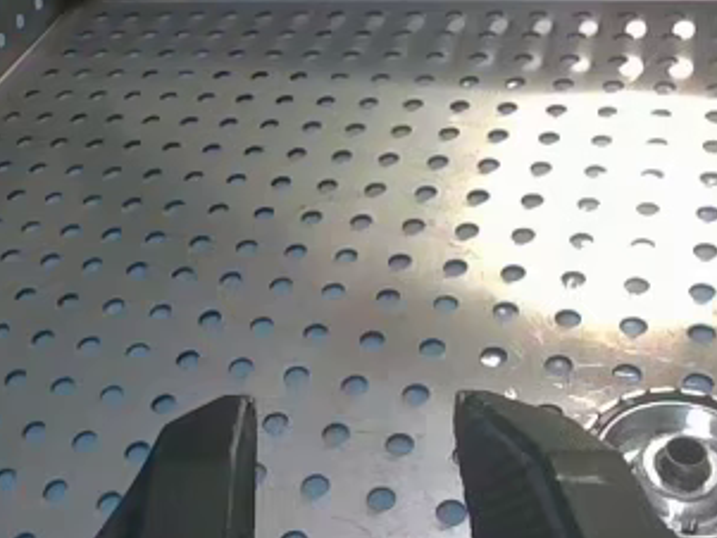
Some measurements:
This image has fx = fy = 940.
Depth-wise, point (358, 58) or point (546, 498): which comes first?
point (546, 498)
How far away from the viewer does point (120, 122) sit (centimetres)? Leave out the unit.
33.1
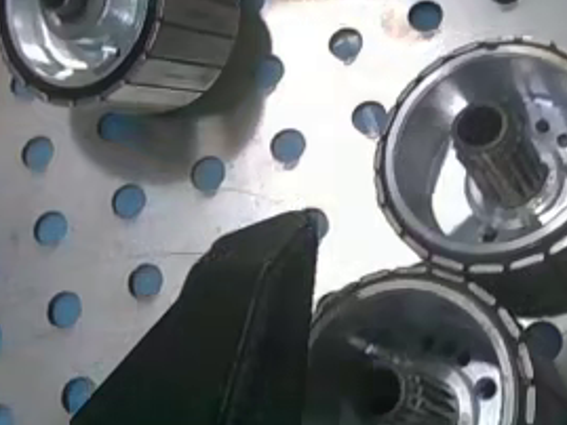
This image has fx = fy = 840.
Depth-wise, point (81, 270) or the roller at (412, 409): which comes first?
roller at (412, 409)
How far away from the viewer does point (209, 158) sit (centimetres)? Leave out the unit.
15.0
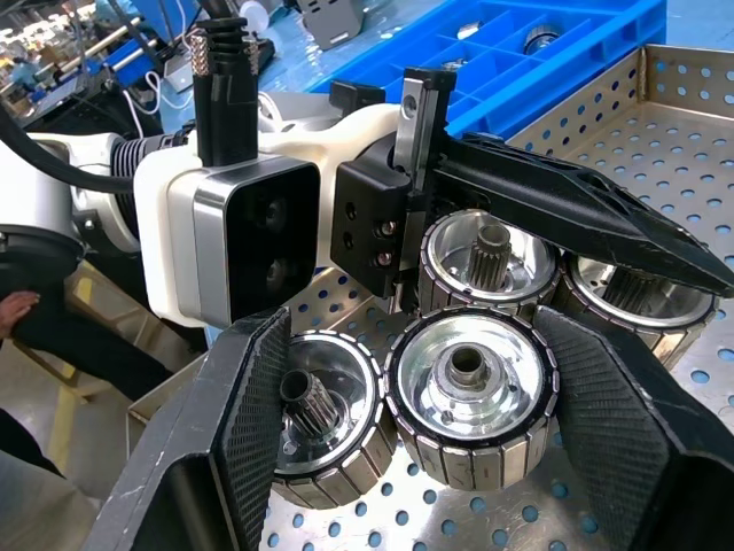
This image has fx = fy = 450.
Depth-wise, point (79, 223) or point (234, 279): which comes first?
point (234, 279)
How far away from the viewer does point (555, 402) sit (centimetres)? Leave out the unit.
8.5
